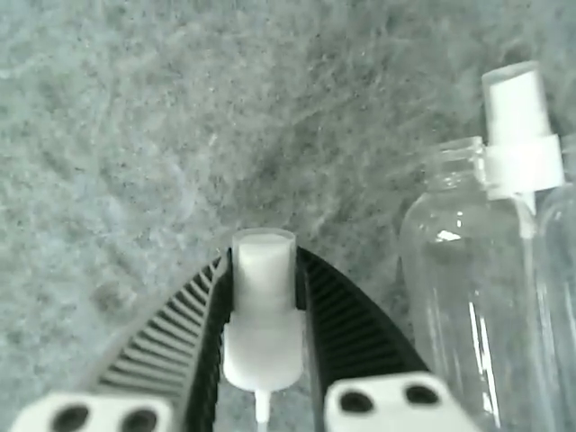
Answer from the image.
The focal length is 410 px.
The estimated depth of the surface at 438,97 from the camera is 15 centimeters.
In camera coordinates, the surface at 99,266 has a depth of 15 centimeters.
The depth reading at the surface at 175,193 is 15 centimeters.
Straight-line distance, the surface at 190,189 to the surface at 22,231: 7 centimeters.
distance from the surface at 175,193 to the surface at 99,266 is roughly 4 centimeters
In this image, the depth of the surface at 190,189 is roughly 15 centimeters.
